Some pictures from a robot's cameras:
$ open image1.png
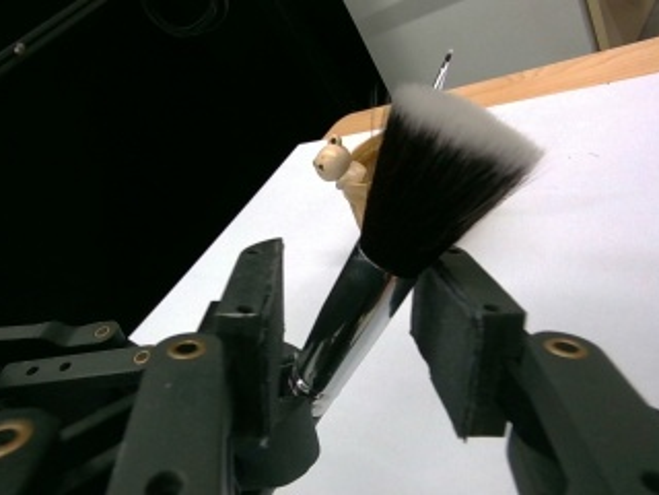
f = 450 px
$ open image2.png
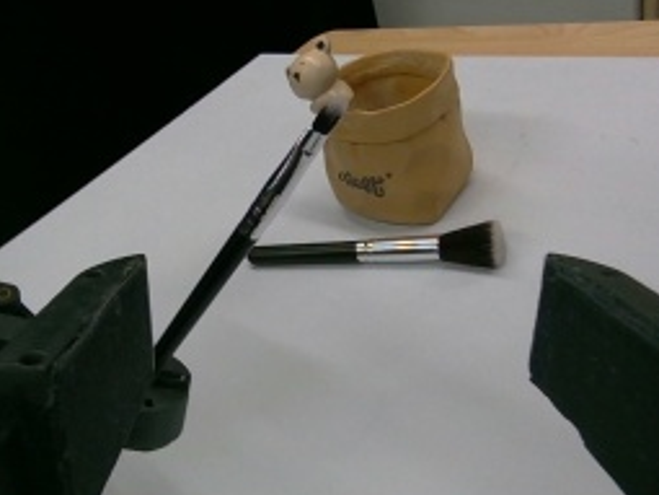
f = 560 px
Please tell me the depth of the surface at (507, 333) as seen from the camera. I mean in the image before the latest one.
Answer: About 7.0 centimetres.
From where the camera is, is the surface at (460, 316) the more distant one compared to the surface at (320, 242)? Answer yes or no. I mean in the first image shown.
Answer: No
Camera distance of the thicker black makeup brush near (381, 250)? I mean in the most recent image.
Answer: 30.6 centimetres from the camera.
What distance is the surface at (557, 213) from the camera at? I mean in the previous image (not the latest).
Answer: Its depth is about 29.8 centimetres.
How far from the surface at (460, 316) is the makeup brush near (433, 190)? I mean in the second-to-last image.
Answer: Roughly 2.1 centimetres in a straight line.
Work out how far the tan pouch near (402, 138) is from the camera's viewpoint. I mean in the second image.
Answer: Looks like 28.6 centimetres.
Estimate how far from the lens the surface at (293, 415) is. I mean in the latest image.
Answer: Somewhere near 25.2 centimetres.
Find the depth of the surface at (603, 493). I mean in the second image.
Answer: Around 19.2 centimetres.
